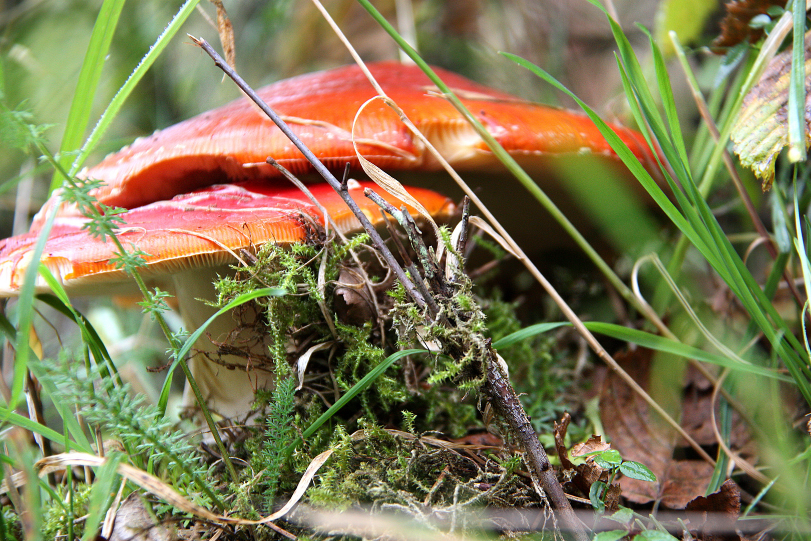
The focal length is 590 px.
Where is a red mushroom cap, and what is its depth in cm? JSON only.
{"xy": [332, 134], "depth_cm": 14.6}
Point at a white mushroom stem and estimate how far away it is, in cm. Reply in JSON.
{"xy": [205, 370], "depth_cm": 15.2}
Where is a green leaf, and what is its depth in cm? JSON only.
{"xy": [358, 388], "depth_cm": 11.2}
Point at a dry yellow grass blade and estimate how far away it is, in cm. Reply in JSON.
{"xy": [170, 493], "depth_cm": 10.1}
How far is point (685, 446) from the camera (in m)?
0.16
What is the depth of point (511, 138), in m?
0.15
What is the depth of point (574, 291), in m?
0.22
